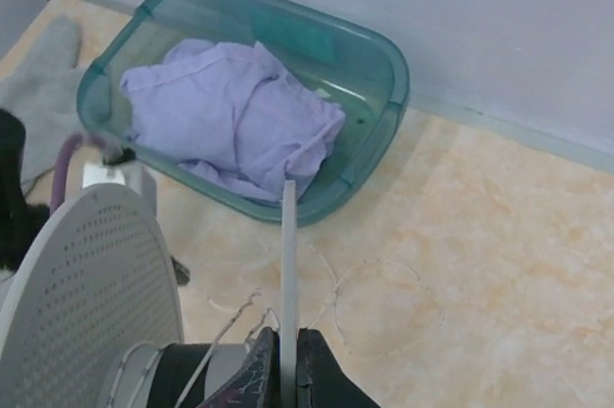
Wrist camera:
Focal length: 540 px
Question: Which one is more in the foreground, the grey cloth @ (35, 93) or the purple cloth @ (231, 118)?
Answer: The purple cloth

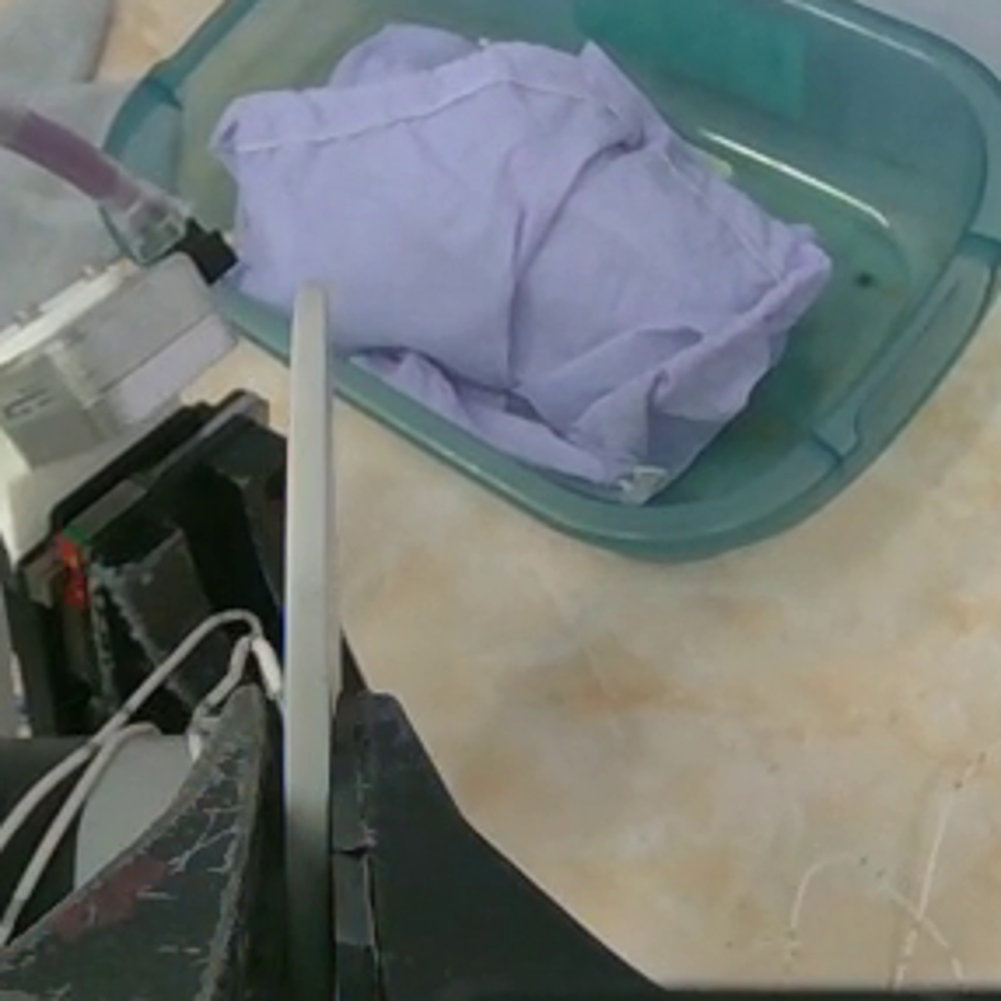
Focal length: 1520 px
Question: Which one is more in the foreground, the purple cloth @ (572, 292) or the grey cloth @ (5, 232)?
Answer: The purple cloth

